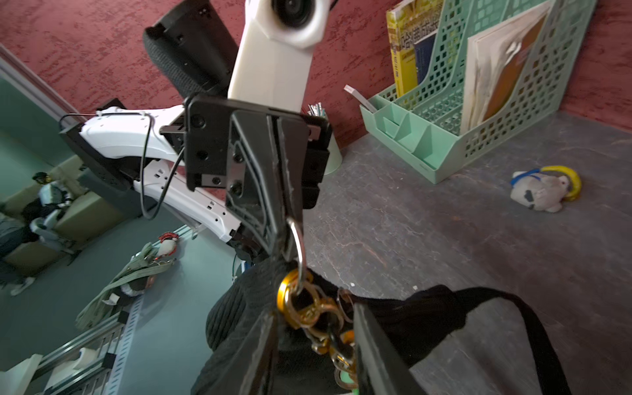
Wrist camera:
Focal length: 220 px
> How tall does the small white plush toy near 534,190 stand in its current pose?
roughly 59 millimeters
